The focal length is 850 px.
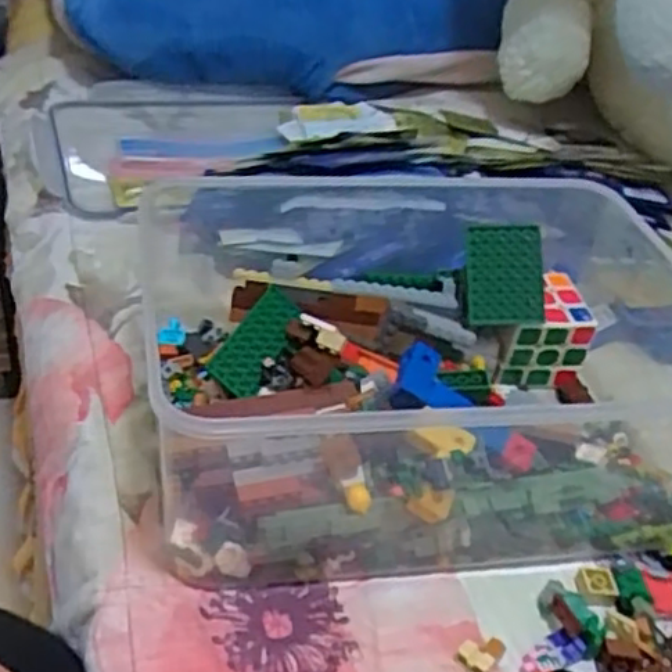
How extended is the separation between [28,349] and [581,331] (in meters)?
0.38

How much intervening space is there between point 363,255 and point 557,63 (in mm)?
361

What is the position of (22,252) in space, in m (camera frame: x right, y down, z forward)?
(-0.263, -0.070, 0.703)

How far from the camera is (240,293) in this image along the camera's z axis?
55.9 centimetres

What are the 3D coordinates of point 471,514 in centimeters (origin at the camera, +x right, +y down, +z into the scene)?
(7.0, 9.2, 44.9)

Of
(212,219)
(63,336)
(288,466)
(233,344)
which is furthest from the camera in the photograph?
(212,219)

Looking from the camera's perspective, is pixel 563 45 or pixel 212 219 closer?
pixel 212 219

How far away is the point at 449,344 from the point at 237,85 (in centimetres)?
49.5

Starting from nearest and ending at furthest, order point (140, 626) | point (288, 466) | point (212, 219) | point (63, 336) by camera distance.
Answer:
point (140, 626) → point (288, 466) → point (63, 336) → point (212, 219)

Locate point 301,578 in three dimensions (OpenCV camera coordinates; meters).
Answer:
(-0.018, 0.122, 0.436)

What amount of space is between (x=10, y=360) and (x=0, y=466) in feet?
0.46

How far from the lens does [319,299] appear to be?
1.802 ft

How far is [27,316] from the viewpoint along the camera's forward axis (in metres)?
0.62

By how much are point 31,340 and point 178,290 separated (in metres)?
0.11

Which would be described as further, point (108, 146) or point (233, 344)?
point (108, 146)

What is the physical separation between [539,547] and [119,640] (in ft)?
0.73

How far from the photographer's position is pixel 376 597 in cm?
43.5

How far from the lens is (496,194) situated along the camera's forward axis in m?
0.57

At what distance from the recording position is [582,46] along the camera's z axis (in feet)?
2.71

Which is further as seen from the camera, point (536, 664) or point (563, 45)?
point (563, 45)

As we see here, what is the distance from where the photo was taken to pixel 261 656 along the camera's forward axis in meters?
0.40

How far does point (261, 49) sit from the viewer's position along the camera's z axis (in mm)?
876

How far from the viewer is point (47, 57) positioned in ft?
3.10
